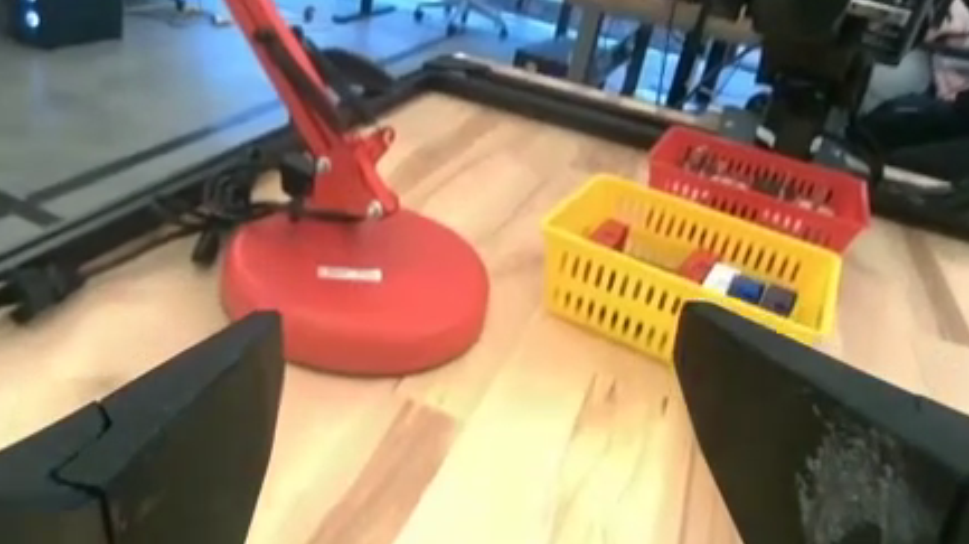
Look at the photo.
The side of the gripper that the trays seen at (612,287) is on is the right.
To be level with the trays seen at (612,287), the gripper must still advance 0.258 m.
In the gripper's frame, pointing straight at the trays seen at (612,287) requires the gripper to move down.
